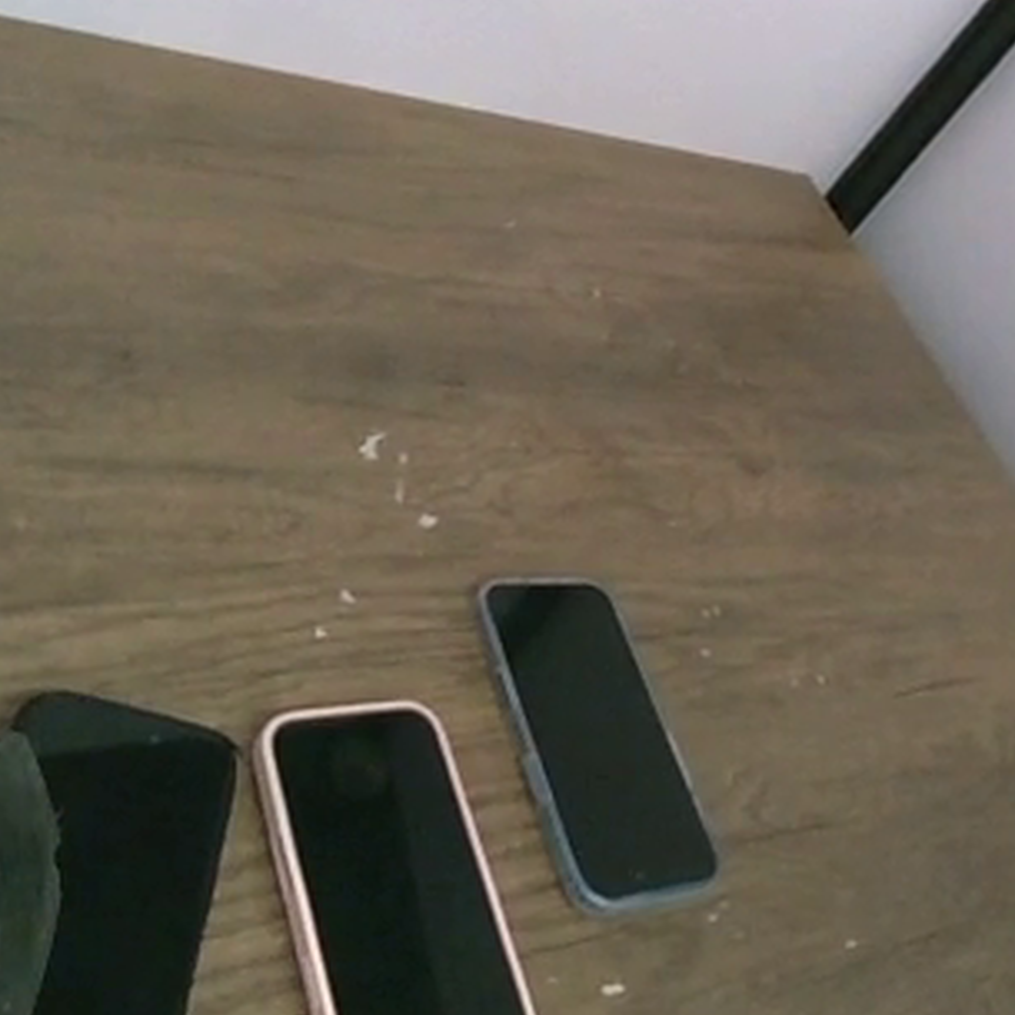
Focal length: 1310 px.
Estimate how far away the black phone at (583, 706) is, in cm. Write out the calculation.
Actual span ≈ 14.9 cm
Endpoints: (538, 581), (654, 903)
Span in pixels = √((654 − 538)² + (903 − 581)²) = 342 px
Distance = focal length × actual span / span in pixels = 1310 × 14.9 / 342 = 57.1 cm
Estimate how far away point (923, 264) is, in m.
1.060
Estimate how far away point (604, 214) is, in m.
0.868
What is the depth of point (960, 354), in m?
1.024
